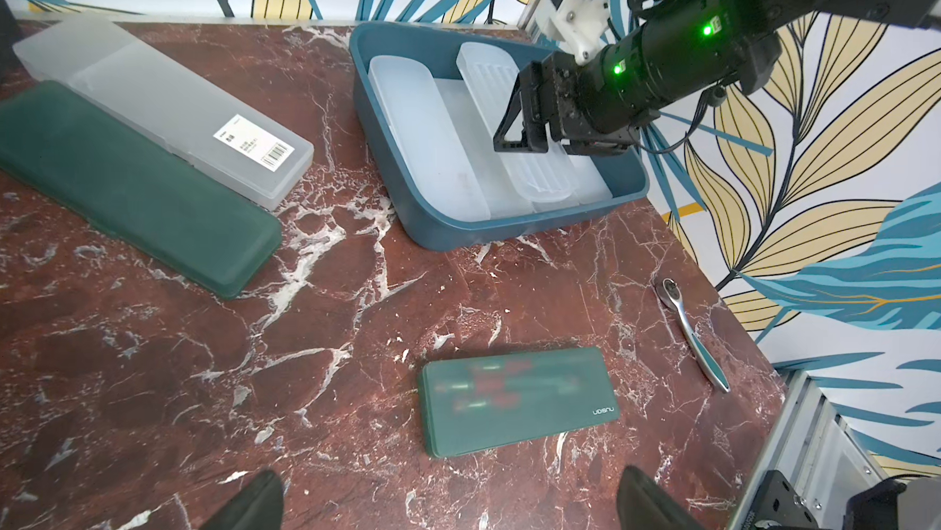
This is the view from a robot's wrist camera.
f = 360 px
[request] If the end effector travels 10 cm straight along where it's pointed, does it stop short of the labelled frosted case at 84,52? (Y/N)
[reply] Y
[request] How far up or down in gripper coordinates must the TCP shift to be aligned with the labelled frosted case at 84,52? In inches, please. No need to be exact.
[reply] 4 in up
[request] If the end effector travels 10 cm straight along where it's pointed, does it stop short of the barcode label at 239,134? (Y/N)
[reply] Y
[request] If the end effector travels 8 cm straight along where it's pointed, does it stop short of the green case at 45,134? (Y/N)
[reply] Y
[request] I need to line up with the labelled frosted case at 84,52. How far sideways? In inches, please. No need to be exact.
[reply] 12 in left
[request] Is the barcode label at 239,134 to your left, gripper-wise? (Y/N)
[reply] Y
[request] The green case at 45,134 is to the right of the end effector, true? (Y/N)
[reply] N
